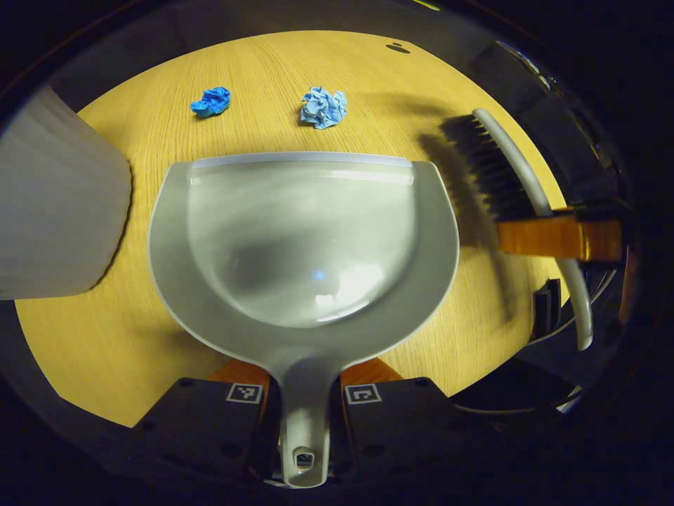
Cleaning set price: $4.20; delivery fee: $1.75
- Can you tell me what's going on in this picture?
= A gripper holds a pale dustpan over a wooden table with two crumpled blue pieces on it, with a brush on the right and a whitish container on the left.
- Can you tell how far the surface at 269,198 is from the camera, in cm?
= 14.6
- The surface at 412,187 or the surface at 330,88, farther from camera?
= surface at 330,88
- From the surface at 412,187, how far is the surface at 269,198, in cm?
= 10.7
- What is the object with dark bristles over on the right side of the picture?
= A brush
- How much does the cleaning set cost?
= $4.20
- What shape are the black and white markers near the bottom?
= Square
- how far behind the surface at 215,312, depth-wise, is the dustpan located at 304,238, in cm?
= 2.9
